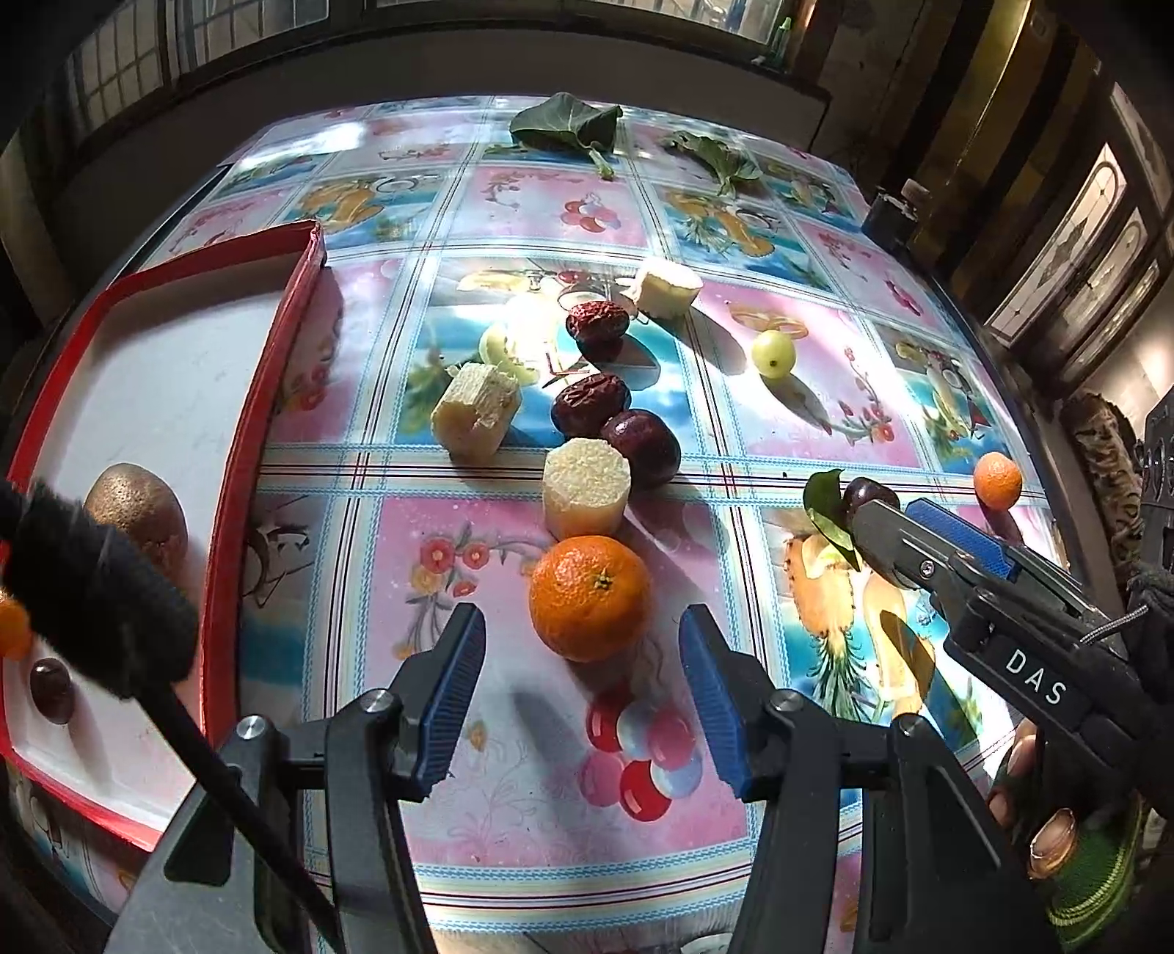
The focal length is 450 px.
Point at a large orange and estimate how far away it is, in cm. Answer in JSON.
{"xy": [591, 596], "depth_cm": 11.5}
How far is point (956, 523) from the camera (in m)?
0.146
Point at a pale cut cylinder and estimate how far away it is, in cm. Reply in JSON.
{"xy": [585, 489], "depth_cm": 13.4}
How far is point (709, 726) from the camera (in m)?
0.085
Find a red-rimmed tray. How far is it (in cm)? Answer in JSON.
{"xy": [254, 412], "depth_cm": 13.1}
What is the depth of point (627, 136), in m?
0.357
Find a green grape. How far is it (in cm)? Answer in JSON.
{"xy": [773, 354], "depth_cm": 19.6}
